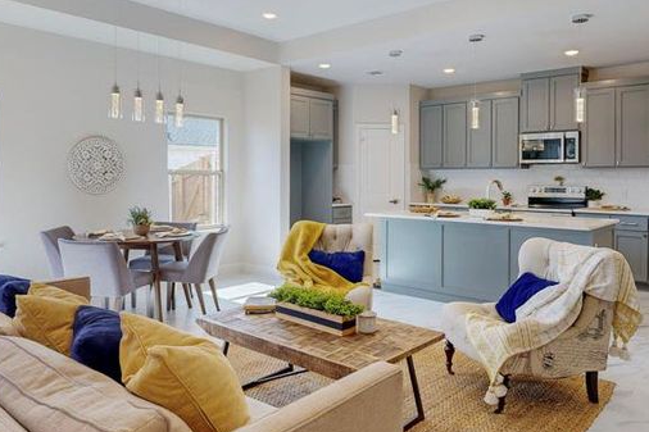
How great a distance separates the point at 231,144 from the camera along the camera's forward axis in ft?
21.5

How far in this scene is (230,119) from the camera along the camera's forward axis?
6513 mm

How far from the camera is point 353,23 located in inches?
214

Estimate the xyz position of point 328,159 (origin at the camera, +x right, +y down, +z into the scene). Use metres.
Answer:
(0.06, -0.86, 7.46)

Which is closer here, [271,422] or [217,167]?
[271,422]

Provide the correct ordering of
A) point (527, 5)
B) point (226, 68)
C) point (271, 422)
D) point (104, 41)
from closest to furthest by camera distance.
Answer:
point (271, 422) → point (527, 5) → point (104, 41) → point (226, 68)

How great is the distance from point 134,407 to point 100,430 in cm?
9

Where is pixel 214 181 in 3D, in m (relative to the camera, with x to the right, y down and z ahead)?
(-1.44, -0.47, 6.59)

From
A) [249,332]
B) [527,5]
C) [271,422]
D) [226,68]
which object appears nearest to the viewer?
[271,422]

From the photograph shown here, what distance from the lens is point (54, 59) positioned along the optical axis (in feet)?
16.2

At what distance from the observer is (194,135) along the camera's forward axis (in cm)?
630

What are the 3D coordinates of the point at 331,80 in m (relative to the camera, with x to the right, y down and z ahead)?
(0.09, -2.00, 7.26)

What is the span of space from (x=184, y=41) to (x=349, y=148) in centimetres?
307

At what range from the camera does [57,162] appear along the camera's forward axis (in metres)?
5.02

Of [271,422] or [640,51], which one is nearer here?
[271,422]

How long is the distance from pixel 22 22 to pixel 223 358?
458 centimetres

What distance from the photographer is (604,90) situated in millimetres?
6161

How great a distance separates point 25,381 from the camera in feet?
4.17

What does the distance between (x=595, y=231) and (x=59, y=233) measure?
4752 mm

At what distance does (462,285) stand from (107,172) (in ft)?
12.7

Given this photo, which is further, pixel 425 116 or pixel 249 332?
pixel 425 116

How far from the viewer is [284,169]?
632 centimetres

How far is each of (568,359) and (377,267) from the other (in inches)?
155
